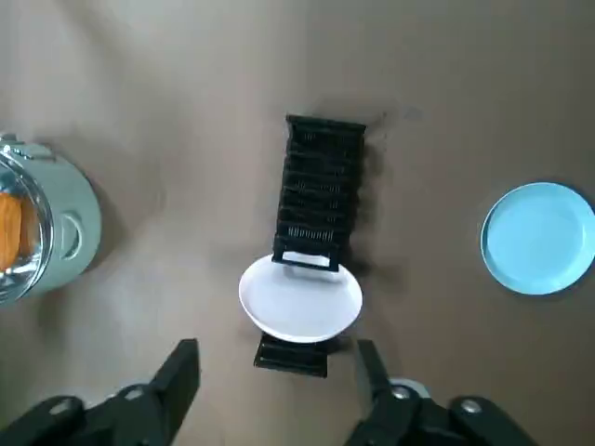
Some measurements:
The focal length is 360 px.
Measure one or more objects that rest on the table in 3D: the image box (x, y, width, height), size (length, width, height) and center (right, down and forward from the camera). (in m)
1. black plastic dish rack: [272, 115, 94, 156], [0.233, 0.127, 0.058], [0.035, -0.044, 0.589] m

